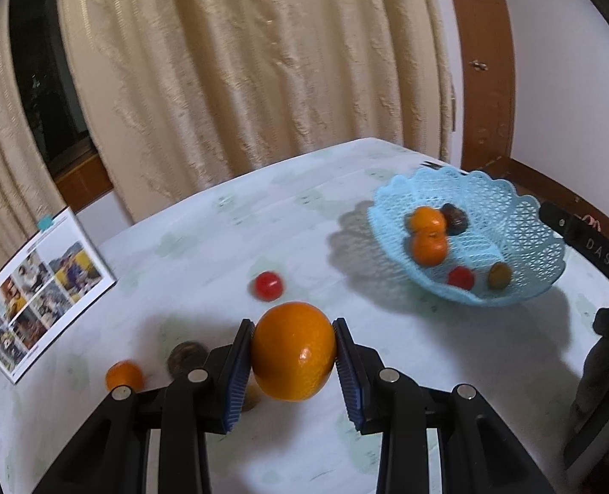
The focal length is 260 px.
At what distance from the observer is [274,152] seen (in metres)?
0.736

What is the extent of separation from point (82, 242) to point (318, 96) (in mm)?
732

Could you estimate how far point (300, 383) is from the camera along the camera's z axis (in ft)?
0.298

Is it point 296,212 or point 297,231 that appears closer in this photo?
point 297,231

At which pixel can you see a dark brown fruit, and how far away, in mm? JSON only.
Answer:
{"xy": [455, 218], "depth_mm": 259}

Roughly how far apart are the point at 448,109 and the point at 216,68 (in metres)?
0.832

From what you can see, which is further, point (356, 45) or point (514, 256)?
point (356, 45)

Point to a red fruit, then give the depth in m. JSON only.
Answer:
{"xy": [461, 277], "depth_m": 0.202}

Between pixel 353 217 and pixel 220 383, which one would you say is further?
pixel 353 217

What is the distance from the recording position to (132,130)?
491 mm

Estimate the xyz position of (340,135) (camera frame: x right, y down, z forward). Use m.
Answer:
(0.124, -0.373, 0.814)

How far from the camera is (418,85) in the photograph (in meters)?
0.732

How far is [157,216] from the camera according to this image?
15.79 inches

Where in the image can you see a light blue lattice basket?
(521, 234)

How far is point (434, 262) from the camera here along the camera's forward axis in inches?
9.15

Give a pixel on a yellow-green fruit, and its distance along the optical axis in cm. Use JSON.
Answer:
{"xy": [499, 274], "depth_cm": 19.4}

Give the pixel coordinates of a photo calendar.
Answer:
(40, 288)

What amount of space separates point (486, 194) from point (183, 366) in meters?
0.380

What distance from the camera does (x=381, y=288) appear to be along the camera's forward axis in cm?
24.0

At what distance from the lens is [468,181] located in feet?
0.929

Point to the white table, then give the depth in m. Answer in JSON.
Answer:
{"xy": [210, 242], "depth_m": 0.349}

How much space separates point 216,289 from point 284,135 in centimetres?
54.7

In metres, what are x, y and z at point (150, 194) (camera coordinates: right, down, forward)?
(-0.403, -0.142, 0.596)
